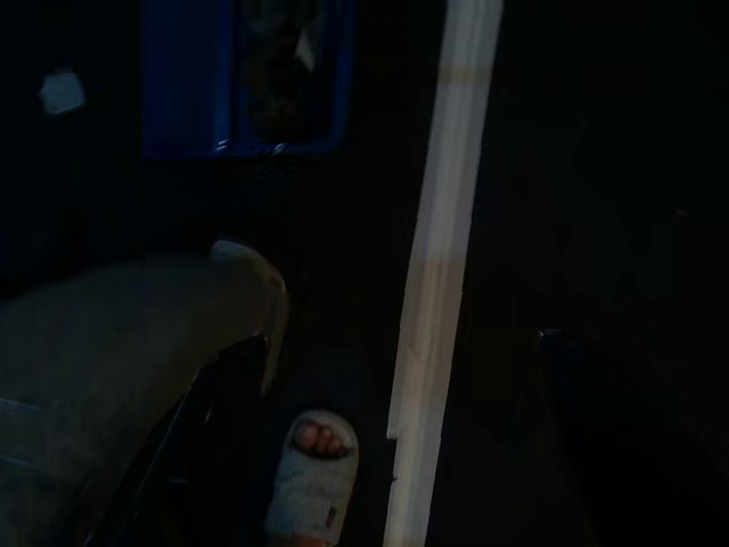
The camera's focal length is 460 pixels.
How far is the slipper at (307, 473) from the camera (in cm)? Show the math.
Physical size ≈ 9.8 cm
Edge pixels: (278, 467), (352, 484)
Size in pixels = sqrt((352 - 278)^2 + (484 - 467)^2) = 76 px
Distance = focal length * physical size / size in pixels = 460 * 9.8 / 76 = 59.3 cm
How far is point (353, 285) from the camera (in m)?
0.575
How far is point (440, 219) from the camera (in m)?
0.577
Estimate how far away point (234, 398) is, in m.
0.087
